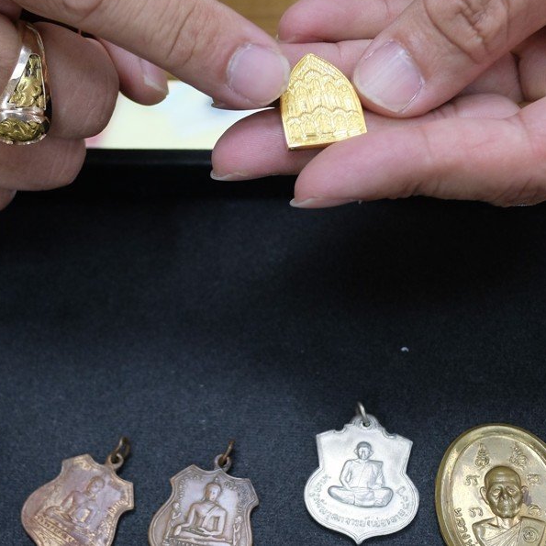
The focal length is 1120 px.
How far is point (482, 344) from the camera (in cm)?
22.3
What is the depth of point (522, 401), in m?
0.22
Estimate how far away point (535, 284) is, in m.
0.23
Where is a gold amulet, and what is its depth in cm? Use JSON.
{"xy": [319, 106], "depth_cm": 21.0}
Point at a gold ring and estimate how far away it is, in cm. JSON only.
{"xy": [24, 95], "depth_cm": 20.3}
